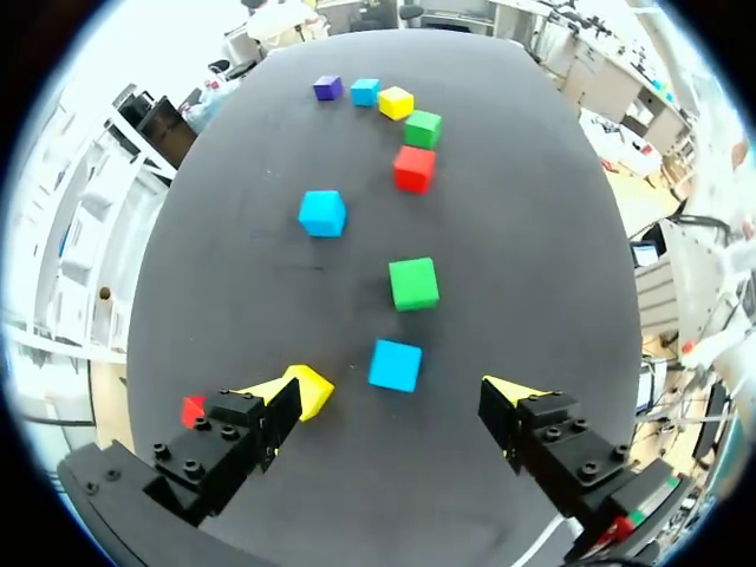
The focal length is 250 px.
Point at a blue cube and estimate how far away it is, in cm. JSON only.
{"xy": [396, 365], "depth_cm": 15.7}
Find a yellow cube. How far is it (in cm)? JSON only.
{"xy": [308, 390], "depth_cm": 15.9}
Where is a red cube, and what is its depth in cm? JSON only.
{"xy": [194, 411], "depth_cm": 15.3}
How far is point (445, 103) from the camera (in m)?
0.260
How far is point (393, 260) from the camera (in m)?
0.207
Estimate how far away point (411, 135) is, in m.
0.227
